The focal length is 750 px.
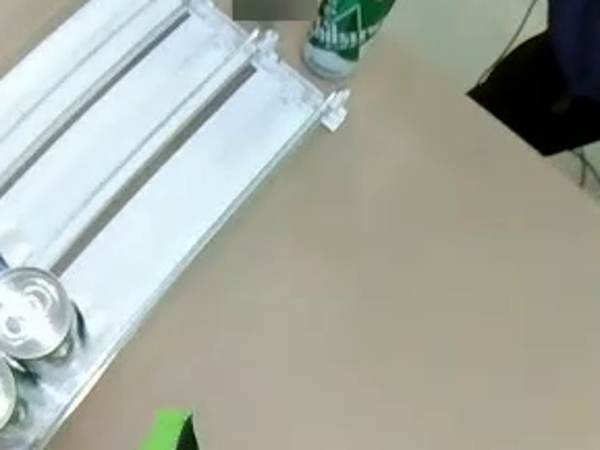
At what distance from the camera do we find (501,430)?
584 millimetres

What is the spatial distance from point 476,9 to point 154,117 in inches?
55.66

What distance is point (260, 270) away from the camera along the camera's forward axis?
1.911 ft

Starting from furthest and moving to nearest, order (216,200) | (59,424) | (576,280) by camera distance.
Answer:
(576,280) → (216,200) → (59,424)

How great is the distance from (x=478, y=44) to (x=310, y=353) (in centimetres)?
139.0

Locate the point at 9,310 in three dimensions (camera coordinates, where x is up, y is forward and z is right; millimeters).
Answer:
(-48, 399, -162)

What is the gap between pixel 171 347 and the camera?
55.1 centimetres

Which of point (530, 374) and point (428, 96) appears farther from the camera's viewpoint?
point (428, 96)

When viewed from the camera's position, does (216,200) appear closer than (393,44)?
Yes

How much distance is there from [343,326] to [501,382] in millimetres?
139

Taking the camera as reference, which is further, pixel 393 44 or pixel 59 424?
pixel 393 44

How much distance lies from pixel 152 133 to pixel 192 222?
79 mm

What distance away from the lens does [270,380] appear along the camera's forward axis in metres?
0.560

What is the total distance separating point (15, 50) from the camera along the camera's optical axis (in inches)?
23.34

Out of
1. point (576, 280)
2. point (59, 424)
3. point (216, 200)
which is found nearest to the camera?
point (59, 424)

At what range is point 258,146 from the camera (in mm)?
603

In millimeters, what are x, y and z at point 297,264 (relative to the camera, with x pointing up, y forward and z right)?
(-31, 590, -2)

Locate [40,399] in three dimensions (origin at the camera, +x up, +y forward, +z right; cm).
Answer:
(-12.2, 50.8, -18.5)

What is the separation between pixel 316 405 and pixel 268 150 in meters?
0.203

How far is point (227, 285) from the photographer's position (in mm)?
573

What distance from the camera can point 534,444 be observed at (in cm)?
58.6

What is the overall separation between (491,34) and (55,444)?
1573mm

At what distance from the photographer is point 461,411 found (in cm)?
58.2
